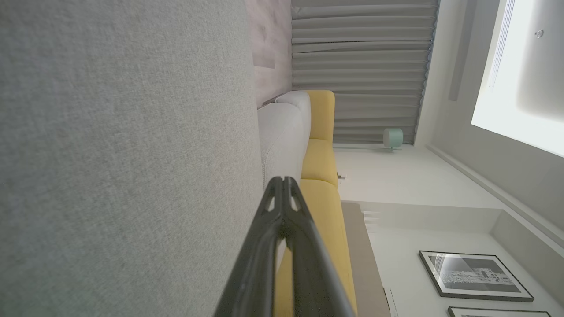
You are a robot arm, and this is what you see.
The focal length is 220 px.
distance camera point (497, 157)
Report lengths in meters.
I'd estimate 2.17 metres.

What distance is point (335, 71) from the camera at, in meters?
Maybe 3.34 metres.

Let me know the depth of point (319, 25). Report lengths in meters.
Close to 3.13 metres.

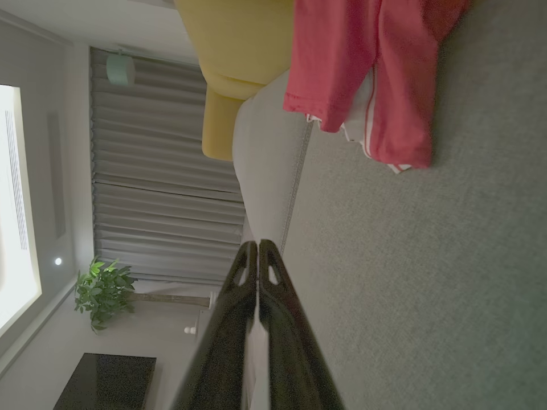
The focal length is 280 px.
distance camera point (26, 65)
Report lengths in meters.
I'd estimate 2.48 metres.

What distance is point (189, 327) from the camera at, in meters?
Maybe 3.12 metres.

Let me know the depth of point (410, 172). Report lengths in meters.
Close to 0.18 metres.

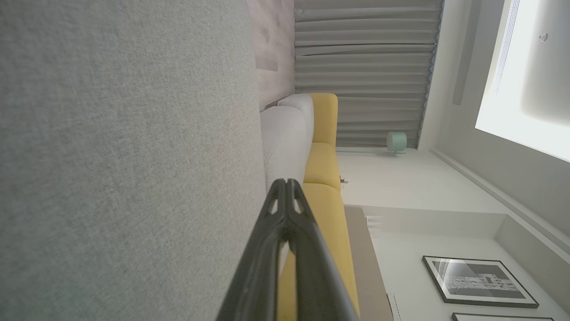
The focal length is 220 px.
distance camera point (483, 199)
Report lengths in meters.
I'd estimate 2.04 metres.

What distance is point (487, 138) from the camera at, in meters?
Maybe 2.38 metres.

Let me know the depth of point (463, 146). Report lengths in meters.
Close to 2.79 metres.

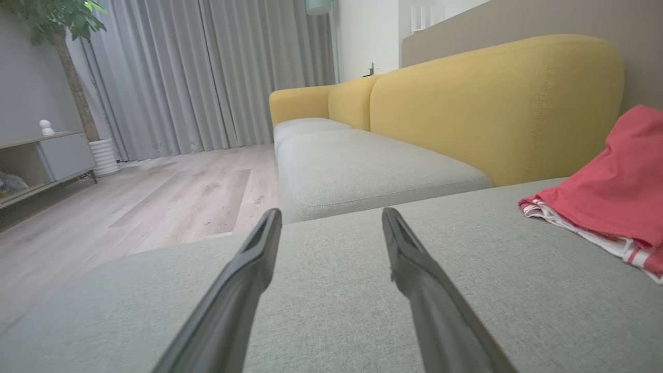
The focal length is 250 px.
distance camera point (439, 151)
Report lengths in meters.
I'd estimate 0.94 metres.

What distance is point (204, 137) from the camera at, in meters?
Maybe 3.36 metres.

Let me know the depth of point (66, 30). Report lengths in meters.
Close to 2.19 metres.

